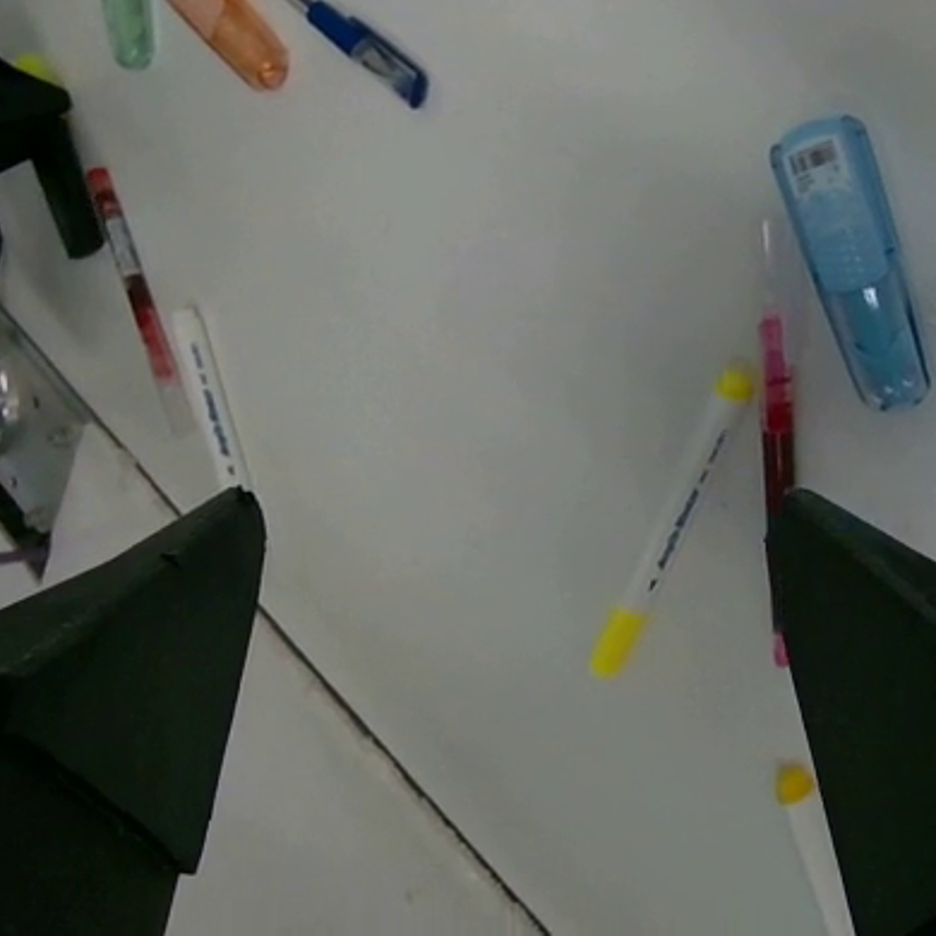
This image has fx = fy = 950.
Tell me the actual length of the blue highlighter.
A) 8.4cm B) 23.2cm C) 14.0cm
A
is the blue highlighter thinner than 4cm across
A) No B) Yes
B
